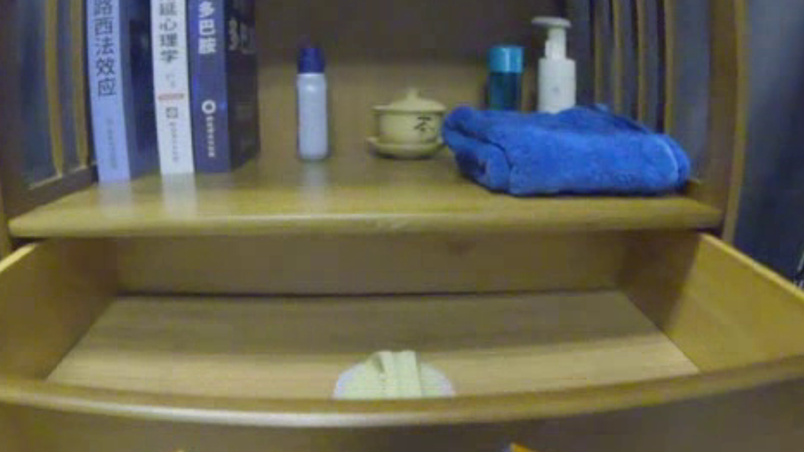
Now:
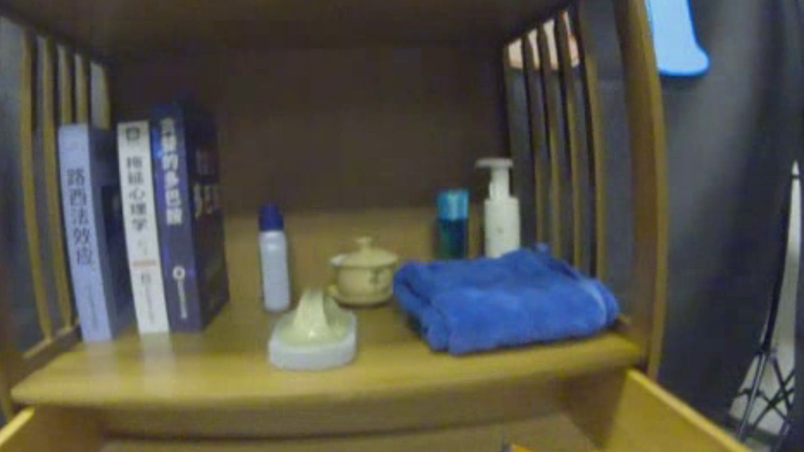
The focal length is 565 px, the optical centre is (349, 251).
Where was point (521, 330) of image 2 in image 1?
[589, 172]
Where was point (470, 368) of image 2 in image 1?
[532, 209]
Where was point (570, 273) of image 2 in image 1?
[637, 128]
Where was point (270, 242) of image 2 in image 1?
[309, 84]
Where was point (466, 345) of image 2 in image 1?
[528, 185]
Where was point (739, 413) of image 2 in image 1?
hidden
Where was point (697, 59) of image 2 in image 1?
out of view
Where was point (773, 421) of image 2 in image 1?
hidden
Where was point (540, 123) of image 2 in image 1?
out of view
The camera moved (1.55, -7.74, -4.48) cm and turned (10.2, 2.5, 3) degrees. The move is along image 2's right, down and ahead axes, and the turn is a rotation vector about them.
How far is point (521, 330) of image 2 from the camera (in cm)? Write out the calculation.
Same point in image 1: (589, 172)
Lens distortion: too large to triangulate
Estimated depth: about 45.0 cm
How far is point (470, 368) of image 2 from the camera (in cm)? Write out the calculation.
Same point in image 1: (532, 209)
Lens distortion: too large to triangulate
Estimated depth: about 42.9 cm
